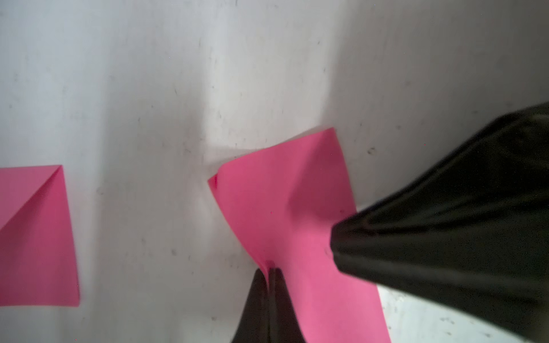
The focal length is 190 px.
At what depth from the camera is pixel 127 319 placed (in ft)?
0.360

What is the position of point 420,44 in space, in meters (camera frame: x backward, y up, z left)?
(-0.086, 0.052, -0.067)

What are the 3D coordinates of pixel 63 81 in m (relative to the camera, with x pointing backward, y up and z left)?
(-0.098, 0.041, 0.106)

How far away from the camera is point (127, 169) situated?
100 mm

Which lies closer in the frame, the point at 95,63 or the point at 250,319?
the point at 250,319

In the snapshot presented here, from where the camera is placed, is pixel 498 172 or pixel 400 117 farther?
pixel 400 117

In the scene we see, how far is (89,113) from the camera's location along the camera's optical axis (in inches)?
3.89

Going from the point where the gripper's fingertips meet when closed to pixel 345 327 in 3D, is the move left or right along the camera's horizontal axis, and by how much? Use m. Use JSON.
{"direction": "right", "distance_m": 0.039}

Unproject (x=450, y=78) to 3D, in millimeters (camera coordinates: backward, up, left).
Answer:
(-86, 38, -80)

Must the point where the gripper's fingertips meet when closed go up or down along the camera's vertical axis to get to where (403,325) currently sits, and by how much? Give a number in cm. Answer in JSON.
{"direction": "down", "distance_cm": 2.6}

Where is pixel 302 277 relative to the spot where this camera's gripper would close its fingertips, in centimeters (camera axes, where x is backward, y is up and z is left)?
(-0.5, -0.3, -1.6)

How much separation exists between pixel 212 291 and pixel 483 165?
131 millimetres

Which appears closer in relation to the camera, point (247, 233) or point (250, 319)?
point (250, 319)

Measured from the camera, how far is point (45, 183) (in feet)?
0.337

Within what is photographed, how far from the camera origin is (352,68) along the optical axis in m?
0.088

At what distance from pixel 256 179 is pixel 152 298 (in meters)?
0.087

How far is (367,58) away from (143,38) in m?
0.107

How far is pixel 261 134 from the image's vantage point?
0.309 ft

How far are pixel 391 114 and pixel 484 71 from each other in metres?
0.043

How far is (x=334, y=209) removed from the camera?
96 mm

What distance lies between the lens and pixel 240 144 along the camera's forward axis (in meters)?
0.095

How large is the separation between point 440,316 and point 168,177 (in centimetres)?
15.5

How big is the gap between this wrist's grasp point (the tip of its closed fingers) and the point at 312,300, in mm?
27

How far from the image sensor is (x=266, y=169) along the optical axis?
9.5 cm

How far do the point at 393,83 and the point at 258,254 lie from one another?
0.101m
